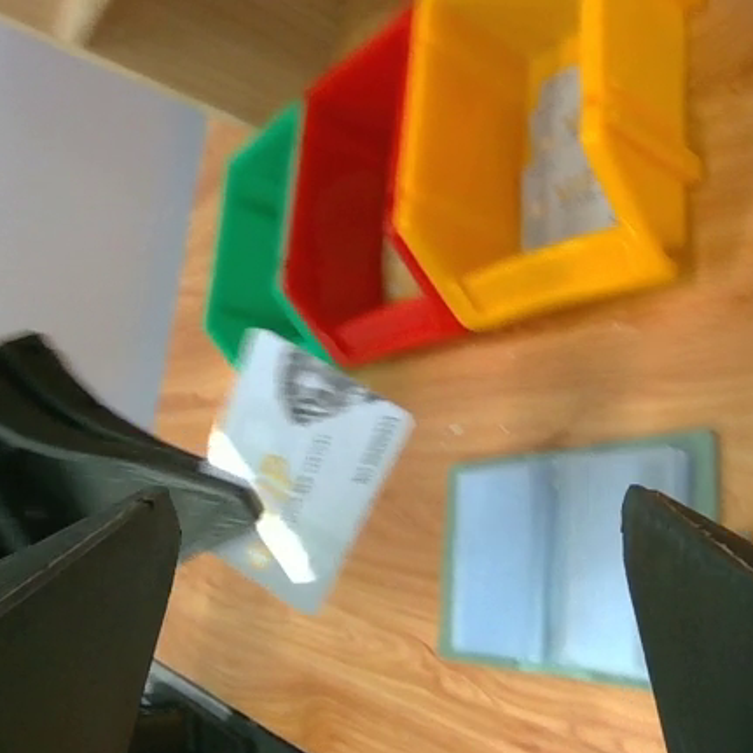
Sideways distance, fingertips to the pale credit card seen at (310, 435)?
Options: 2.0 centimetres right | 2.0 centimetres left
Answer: 2.0 centimetres left
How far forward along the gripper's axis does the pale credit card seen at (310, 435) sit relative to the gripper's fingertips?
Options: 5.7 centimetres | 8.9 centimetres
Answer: 5.7 centimetres
